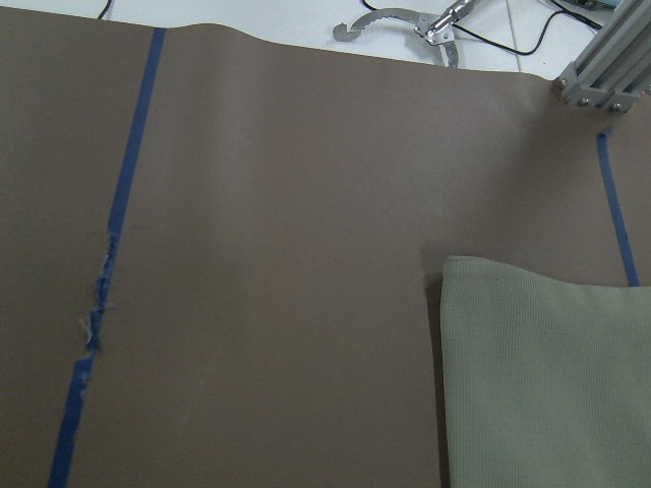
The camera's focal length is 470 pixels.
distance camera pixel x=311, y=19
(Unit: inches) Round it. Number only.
23
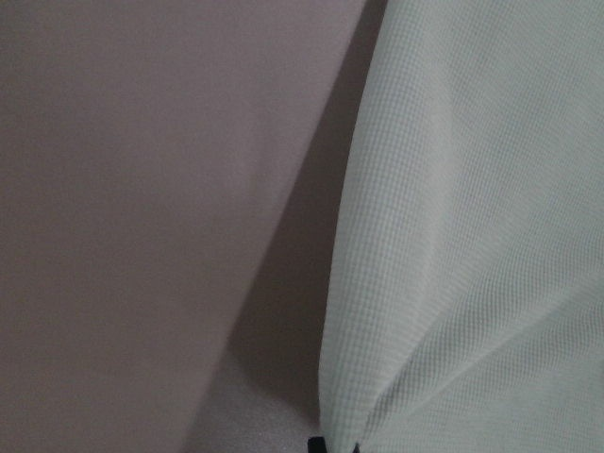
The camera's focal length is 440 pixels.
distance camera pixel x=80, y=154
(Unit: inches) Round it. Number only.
6
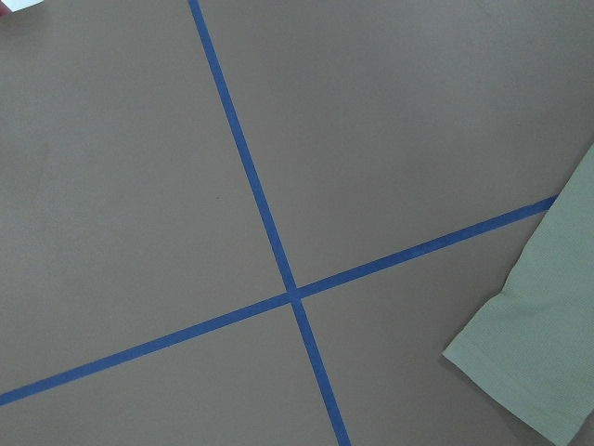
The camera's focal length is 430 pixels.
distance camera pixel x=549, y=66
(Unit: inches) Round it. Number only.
17
